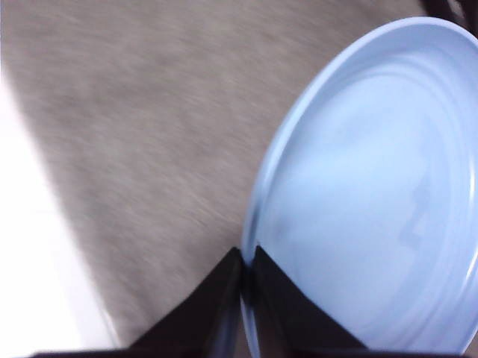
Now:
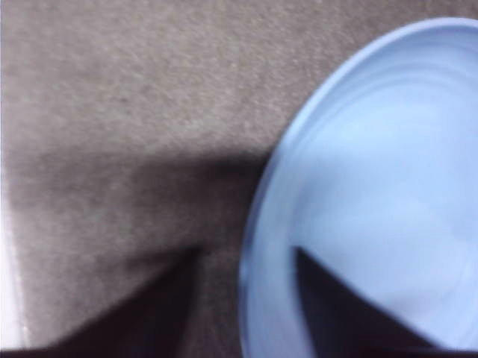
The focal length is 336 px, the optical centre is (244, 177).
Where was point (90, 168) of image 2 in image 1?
[64, 86]
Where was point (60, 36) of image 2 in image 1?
[30, 19]
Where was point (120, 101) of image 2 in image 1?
[71, 45]
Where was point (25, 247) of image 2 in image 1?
[38, 138]
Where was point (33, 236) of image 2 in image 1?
[41, 130]
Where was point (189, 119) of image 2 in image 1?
[116, 47]
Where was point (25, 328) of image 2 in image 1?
[49, 188]
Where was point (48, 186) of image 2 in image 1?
[42, 101]
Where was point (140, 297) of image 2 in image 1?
on the gripper
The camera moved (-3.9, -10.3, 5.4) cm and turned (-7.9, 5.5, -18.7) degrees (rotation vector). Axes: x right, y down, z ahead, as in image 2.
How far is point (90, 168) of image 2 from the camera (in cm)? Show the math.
Match in image 1: (64, 86)
Lens distortion: small
Corrected for the turn = (64, 86) rotated by (7.9, -5.5, 18.7) degrees = (60, -38)
Disparity in y = -38 - 168 = -206 px
Pixels from centre = -38 - 177 = -215 px
Depth = (focal length * move down - pixels from centre * move ahead) / disparity = (336 * (-10.3) - (-215) * 5.4) / (-206) = (-3460.8 - (-1161)) / (-206) = -2299.8 / (-206) = 11.2 cm
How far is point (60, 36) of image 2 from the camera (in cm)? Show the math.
Match in image 1: (30, 19)
Lens distortion: small
Corrected for the turn = (30, 19) rotated by (7.9, -5.5, 18.7) degrees = (40, -133)
Disparity in y = -133 - 36 = -169 px
Pixels from centre = -133 - 177 = -310 px
Depth = (focal length * move down - pixels from centre * move ahead) / disparity = (336 * (-10.3) - (-310) * 5.4) / (-169) = (-3460.8 - (-1674)) / (-169) = -1786.8 / (-169) = 10.6 cm
